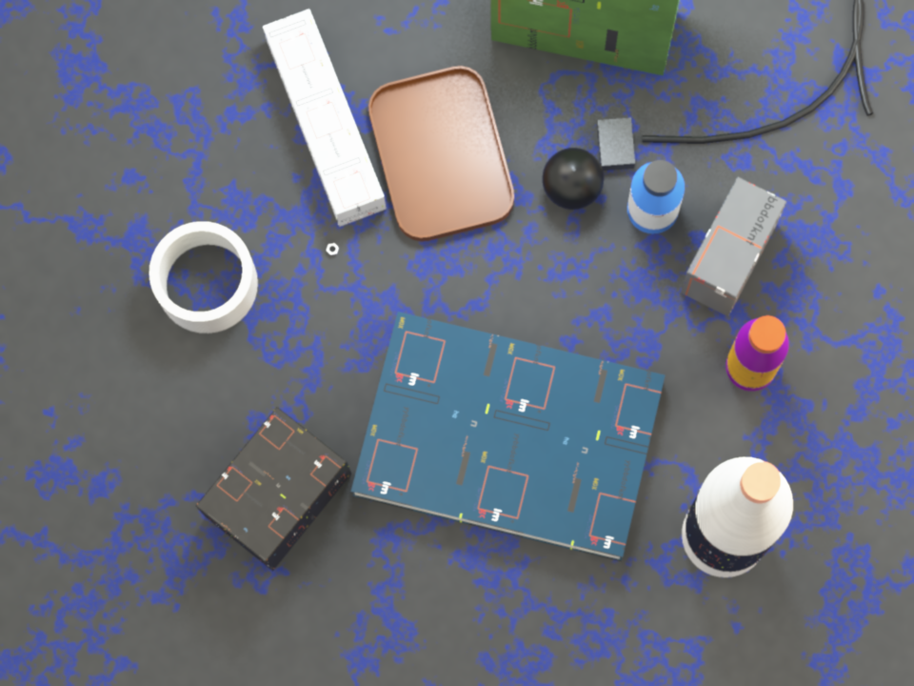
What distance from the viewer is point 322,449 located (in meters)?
1.991

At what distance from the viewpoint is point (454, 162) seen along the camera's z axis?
2.112 metres

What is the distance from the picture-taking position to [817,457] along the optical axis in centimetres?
204.8

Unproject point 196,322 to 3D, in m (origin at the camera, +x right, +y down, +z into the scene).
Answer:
(-0.234, -0.018, 2.043)

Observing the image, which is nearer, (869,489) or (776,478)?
(776,478)

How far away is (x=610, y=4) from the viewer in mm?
1985

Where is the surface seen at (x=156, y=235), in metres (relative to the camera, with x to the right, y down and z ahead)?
(-0.278, -0.099, 2.106)

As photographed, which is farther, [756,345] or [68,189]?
[68,189]

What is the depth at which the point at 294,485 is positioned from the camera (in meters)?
1.984

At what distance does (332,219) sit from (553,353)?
245 millimetres

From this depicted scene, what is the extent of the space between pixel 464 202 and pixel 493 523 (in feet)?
0.999

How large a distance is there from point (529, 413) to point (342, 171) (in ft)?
0.916

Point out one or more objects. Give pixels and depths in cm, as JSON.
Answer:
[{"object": "box", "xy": [325, 117], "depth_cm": 208.4}, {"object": "block", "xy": [616, 144], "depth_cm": 209.9}]

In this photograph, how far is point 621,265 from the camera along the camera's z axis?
2091mm

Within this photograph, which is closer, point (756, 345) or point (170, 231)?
point (756, 345)

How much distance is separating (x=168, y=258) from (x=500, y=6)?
0.379 m

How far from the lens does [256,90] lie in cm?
213.5

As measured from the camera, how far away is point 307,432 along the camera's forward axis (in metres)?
1.995
